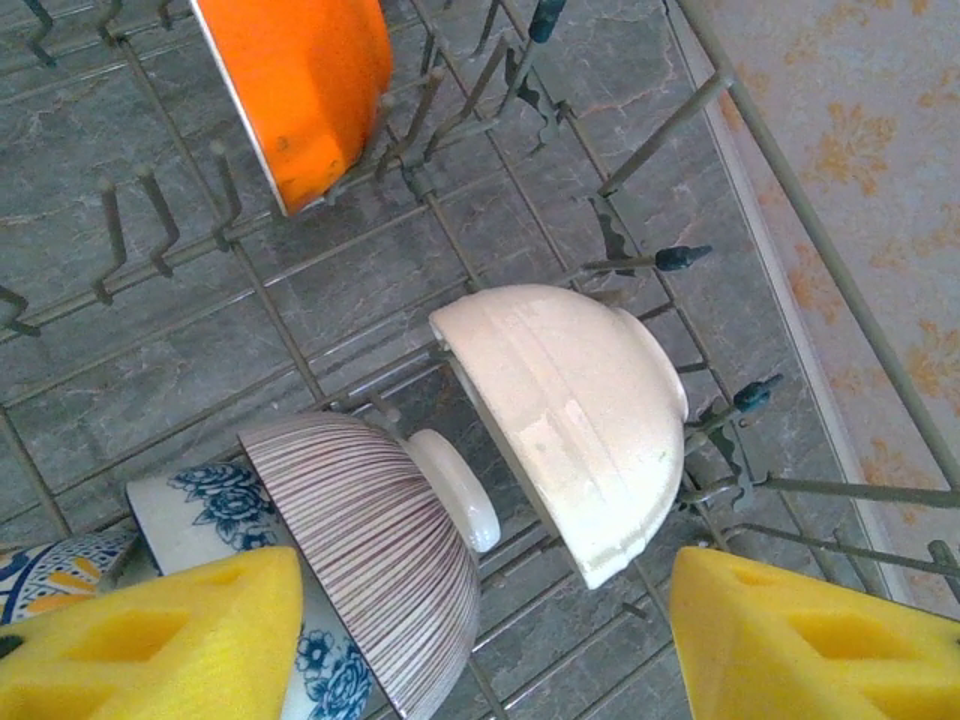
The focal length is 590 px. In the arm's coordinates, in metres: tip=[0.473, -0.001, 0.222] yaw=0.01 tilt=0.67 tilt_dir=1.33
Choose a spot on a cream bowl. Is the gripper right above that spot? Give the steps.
Cream bowl: at (578, 422)
Spot straight below the gripper: (435, 527)
Offset right in the image ≈ 0.039 m
Offset up in the image ≈ 0.030 m
Image right, in the arm's axes = (cos(yaw), sin(yaw)) = (cos(0.01), sin(0.01)) = (1.000, 0.010)
Image up, in the arm's axes = (-sin(yaw), cos(yaw)) = (-0.010, 1.000)
Move = offset right × image right + offset up × image up = 0.039 × (1.000, 0.010) + 0.030 × (-0.010, 1.000) = (0.039, 0.030) m
New position = tip + move = (0.473, -0.001) + (0.039, 0.030) = (0.512, 0.029) m
Length of the move = √(0.039² + 0.030²) = 0.049 m
Lined up (within 0.02 m)? 0.049 ≥ 0.02, so no
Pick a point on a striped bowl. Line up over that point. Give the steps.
Striped bowl: at (377, 525)
Spot straight below the gripper: (435, 527)
Offset right in the image ≈ -0.017 m
Offset up in the image ≈ 0.001 m
Image right, in the arm's axes = (cos(yaw), sin(yaw)) = (cos(0.01), sin(0.01)) = (1.000, 0.010)
Image up, in the arm's axes = (-sin(yaw), cos(yaw)) = (-0.010, 1.000)
Move = offset right × image right + offset up × image up = -0.017 × (1.000, 0.010) + 0.001 × (-0.010, 1.000) = (-0.017, 0.001) m
New position = tip + move = (0.473, -0.001) + (-0.017, 0.001) = (0.456, 0.000) m
Length of the move = √((-0.017)² + 0.001²) = 0.017 m
Lined up to begin with (within 0.02 m)? 0.017 < 0.02, so yes
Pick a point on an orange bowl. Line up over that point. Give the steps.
Orange bowl: at (302, 77)
Spot straight below the gripper: (435, 527)
Offset right in the image ≈ -0.044 m
Offset up in the image ≈ 0.132 m
Image right, in the arm's axes = (cos(yaw), sin(yaw)) = (cos(0.01), sin(0.01)) = (1.000, 0.010)
Image up, in the arm's axes = (-sin(yaw), cos(yaw)) = (-0.010, 1.000)
Move = offset right × image right + offset up × image up = -0.044 × (1.000, 0.010) + 0.132 × (-0.010, 1.000) = (-0.045, 0.132) m
New position = tip + move = (0.473, -0.001) + (-0.045, 0.132) = (0.428, 0.131) m
Length of the move = √((-0.045)² + 0.132²) = 0.139 m
Lined up to begin with (within 0.02 m)? 0.139 ≥ 0.02, so no
